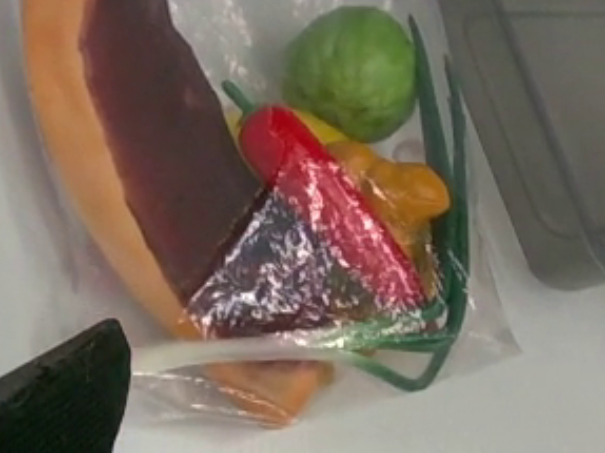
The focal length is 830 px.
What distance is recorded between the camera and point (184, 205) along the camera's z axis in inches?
14.53

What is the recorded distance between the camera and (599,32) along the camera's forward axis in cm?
66.2

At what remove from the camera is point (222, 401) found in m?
0.424

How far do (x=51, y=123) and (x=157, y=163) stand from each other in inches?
2.01

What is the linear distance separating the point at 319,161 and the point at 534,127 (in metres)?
0.166

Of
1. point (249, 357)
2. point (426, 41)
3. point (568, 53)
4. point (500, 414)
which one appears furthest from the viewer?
point (568, 53)

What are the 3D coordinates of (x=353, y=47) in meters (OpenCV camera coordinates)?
(0.027, -0.093, 0.428)

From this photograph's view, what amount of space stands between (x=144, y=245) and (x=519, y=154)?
0.247 m

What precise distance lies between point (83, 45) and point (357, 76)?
0.442ft

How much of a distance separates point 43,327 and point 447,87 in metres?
0.249

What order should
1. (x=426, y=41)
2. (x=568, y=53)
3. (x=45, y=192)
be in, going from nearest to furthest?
(x=45, y=192) → (x=426, y=41) → (x=568, y=53)

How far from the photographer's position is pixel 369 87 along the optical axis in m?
0.427

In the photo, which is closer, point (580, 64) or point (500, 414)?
point (500, 414)

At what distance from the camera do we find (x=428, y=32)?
0.573 m

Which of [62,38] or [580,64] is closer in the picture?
[62,38]

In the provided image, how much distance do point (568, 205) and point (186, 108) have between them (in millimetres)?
224

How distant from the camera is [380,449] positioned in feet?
1.467

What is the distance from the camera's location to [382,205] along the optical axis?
1.271 ft

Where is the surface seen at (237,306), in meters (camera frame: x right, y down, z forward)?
(-0.027, 0.035, 0.359)

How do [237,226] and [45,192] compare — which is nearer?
[237,226]

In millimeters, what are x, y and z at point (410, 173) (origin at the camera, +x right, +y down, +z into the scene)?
(53, -26, 399)

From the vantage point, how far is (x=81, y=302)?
1.356 ft

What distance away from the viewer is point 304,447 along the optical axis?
431mm
